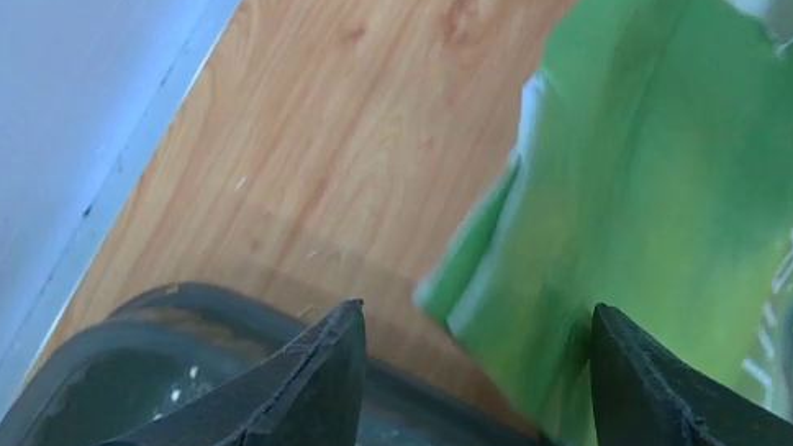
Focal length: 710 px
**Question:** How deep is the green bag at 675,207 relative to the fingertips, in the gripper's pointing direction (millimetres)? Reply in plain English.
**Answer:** Looking down the gripper's axis, the fingertips are behind the green bag at 675,207 by 32 millimetres.

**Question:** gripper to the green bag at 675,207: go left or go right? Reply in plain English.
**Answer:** Compared with the jaws, the green bag at 675,207 is off to the right.

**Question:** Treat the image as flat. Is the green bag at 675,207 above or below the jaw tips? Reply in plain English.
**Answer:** The green bag at 675,207 appears above the jaw tips in the image.

